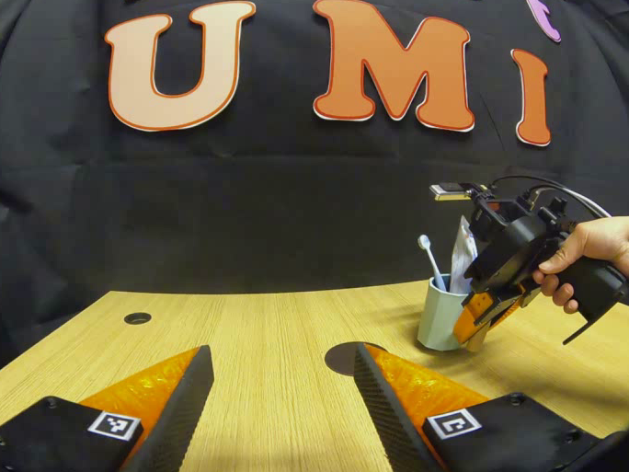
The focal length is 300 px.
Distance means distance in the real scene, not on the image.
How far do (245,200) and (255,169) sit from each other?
0.236 ft

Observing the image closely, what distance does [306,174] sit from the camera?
1.884ft

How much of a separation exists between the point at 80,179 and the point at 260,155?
1.360 feet

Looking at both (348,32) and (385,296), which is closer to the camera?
(348,32)

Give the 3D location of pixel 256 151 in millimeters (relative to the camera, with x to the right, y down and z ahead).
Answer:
(-111, -187, 540)

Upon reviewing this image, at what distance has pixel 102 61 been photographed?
0.414 metres

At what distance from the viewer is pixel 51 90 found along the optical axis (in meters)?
0.371

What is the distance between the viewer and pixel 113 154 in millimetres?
488

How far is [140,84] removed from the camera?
1.453 feet

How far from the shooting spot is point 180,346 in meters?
0.440

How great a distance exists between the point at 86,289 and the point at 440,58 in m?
1.049

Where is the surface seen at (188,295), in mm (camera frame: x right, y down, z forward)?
(-290, 163, 632)

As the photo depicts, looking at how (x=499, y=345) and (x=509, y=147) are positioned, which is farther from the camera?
(x=509, y=147)

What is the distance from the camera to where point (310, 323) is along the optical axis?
55.3cm

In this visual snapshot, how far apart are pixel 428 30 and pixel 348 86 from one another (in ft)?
0.930

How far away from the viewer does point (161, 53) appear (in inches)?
16.89

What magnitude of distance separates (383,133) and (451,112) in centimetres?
18.6

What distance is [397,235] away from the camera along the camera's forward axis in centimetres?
66.3

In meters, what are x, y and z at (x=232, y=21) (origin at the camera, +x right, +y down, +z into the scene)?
(-0.150, -0.489, 0.424)

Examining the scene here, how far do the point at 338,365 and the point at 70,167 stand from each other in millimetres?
700
